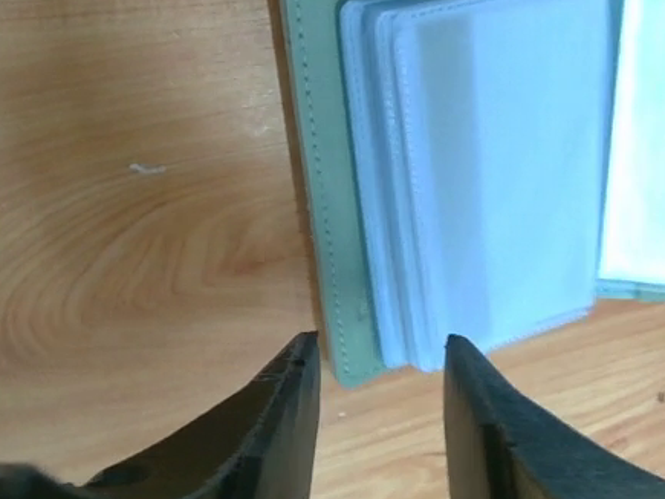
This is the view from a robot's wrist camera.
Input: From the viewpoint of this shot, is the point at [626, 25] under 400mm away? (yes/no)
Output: yes
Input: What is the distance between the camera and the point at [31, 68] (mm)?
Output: 126mm
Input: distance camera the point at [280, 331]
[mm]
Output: 169mm
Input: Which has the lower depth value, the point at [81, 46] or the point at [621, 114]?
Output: the point at [81, 46]
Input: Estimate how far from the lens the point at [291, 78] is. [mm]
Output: 141mm
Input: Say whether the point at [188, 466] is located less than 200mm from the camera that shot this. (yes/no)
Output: yes
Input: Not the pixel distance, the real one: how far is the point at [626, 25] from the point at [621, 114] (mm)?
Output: 22mm
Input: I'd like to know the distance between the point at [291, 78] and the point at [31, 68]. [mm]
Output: 49mm
